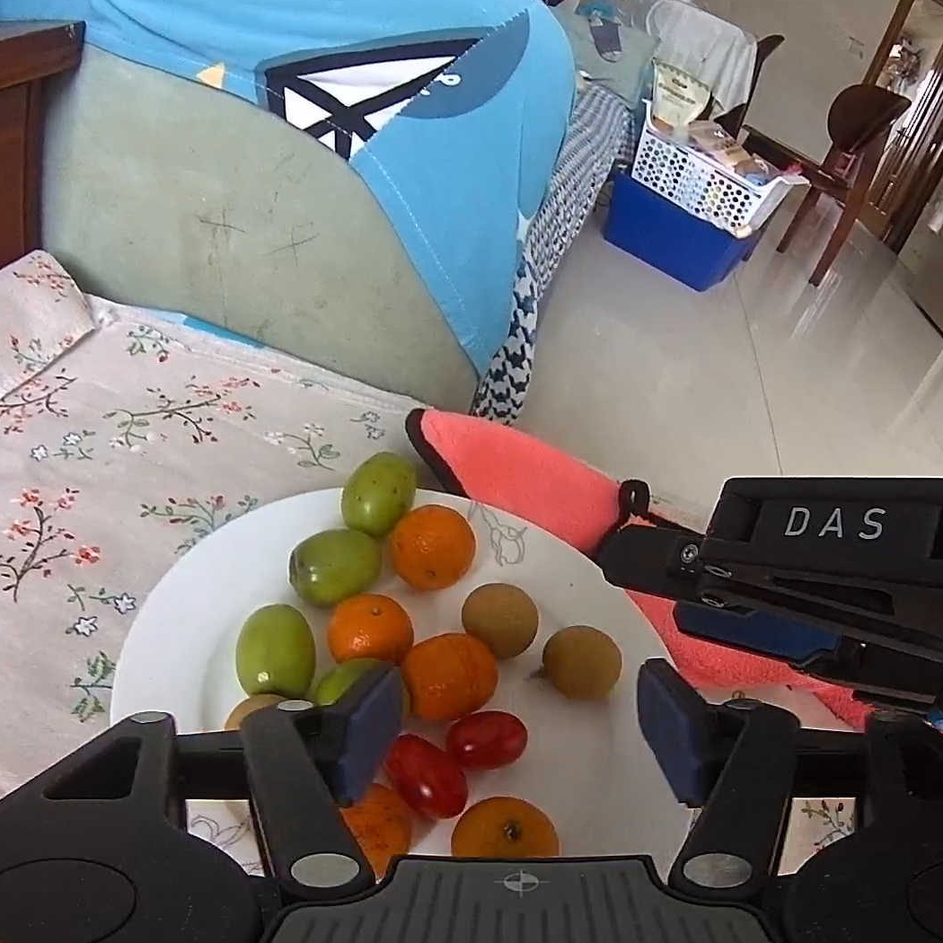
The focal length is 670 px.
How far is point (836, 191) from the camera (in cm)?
194.3
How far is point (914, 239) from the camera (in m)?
3.105
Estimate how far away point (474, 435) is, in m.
0.315
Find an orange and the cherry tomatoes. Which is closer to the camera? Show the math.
Orange: at (506, 828), depth ≈ 17.6 cm
Cherry tomatoes: at (485, 738), depth ≈ 20.8 cm
Depths: 17.6 < 20.8
Answer: orange
